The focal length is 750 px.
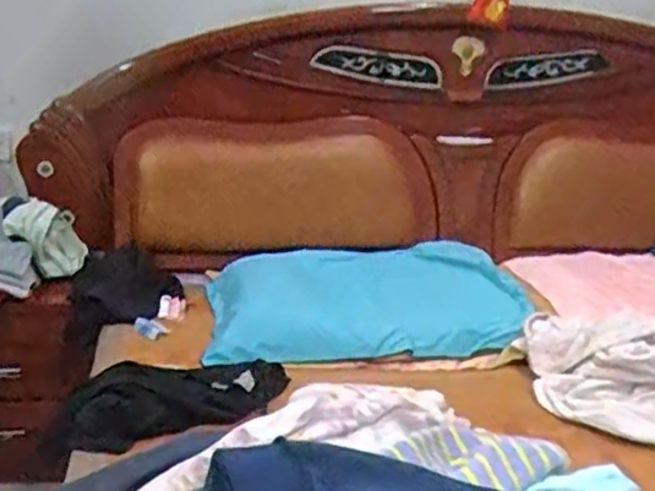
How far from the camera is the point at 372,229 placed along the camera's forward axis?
196.0 centimetres

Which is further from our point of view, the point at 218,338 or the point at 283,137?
the point at 283,137

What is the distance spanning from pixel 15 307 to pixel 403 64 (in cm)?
108.9

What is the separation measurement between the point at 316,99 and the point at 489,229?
540mm

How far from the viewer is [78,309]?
5.369 ft

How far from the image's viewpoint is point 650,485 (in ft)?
4.069

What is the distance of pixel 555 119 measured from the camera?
198.9 cm

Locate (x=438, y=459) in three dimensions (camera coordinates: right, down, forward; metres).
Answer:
(0.120, 0.234, 0.840)

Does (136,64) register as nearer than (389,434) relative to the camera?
No

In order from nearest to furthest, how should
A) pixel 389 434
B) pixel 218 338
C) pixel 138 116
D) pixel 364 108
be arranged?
pixel 389 434 < pixel 218 338 < pixel 138 116 < pixel 364 108

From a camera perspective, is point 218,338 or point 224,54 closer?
point 218,338

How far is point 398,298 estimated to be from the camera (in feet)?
5.483

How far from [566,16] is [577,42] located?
77mm

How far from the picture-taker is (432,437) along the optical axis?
2.866 ft

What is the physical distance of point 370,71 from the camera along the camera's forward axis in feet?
6.211

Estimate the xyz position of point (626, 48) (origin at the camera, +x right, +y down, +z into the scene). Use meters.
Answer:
(0.742, -0.494, 1.951)

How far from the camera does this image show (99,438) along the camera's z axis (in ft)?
4.423

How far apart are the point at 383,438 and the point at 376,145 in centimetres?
122.0

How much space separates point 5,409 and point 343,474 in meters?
1.219

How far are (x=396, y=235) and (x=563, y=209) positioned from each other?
424mm

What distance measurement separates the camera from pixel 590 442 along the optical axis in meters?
1.312

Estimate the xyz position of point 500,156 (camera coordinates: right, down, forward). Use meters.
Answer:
(0.427, -0.223, 1.920)

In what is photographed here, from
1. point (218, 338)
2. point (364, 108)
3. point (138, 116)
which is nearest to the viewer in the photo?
point (218, 338)
